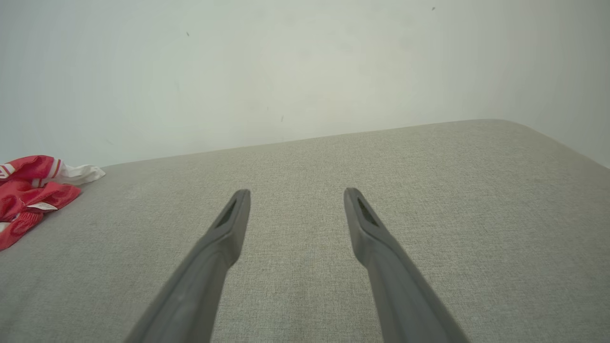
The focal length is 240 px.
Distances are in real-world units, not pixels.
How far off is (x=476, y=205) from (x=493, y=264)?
7.5 centimetres

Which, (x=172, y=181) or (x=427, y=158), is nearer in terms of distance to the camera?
(x=427, y=158)

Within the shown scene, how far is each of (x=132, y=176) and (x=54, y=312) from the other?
0.945 feet

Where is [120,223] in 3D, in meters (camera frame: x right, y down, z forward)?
(-0.265, 0.049, 0.328)

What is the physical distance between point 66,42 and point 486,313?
101.1 cm

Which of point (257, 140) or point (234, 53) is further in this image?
point (257, 140)

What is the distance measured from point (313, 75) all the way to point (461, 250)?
530mm

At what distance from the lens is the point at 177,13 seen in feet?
1.781

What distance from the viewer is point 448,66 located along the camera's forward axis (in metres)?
0.560

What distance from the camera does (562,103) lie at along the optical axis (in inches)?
22.71

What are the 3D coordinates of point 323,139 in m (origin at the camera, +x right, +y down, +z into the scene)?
(0.036, -0.103, 0.476)

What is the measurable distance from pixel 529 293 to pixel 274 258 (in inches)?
8.62

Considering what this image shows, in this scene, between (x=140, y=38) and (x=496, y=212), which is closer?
(x=496, y=212)

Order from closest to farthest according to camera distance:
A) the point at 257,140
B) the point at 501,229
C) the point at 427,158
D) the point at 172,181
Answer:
1. the point at 501,229
2. the point at 427,158
3. the point at 172,181
4. the point at 257,140

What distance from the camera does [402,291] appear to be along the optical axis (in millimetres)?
65

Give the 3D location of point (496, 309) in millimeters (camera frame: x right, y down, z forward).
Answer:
(146, 92, 174)

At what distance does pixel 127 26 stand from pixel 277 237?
691 millimetres

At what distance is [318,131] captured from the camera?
26.47 inches

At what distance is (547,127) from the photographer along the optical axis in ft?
2.010

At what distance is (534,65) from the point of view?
540mm

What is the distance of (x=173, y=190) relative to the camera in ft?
1.235

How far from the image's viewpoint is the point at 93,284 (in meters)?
0.253

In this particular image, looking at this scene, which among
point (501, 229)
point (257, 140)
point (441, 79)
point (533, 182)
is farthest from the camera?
point (257, 140)
